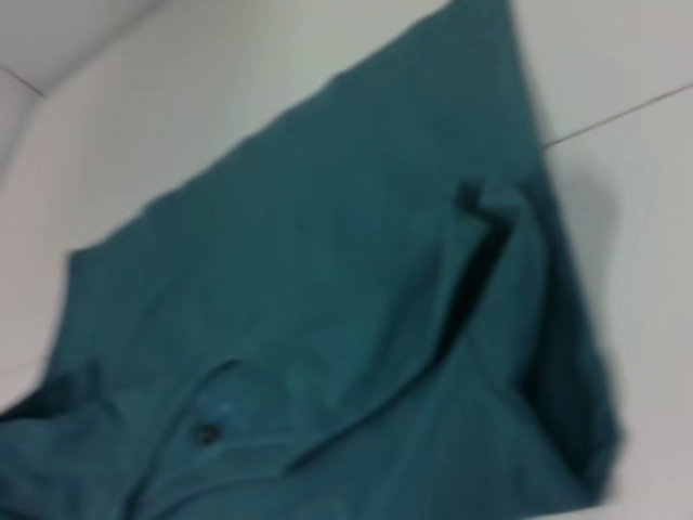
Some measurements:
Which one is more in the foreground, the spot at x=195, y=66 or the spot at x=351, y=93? spot at x=351, y=93
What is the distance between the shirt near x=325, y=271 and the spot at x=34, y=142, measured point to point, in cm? 89.6
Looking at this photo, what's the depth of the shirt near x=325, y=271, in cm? 47.6
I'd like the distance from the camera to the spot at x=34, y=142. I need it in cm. 115.9
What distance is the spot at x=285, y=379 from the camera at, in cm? 43.8
